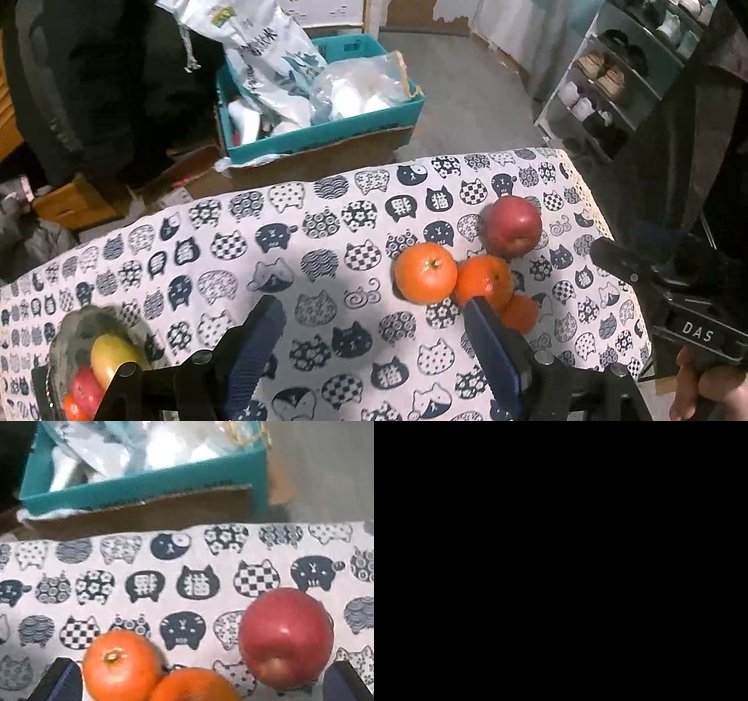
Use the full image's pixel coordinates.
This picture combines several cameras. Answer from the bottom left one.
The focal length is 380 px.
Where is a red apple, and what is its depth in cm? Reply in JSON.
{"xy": [285, 635], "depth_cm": 25.0}
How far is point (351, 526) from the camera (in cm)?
34.3
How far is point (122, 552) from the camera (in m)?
0.364
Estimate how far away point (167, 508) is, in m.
0.522
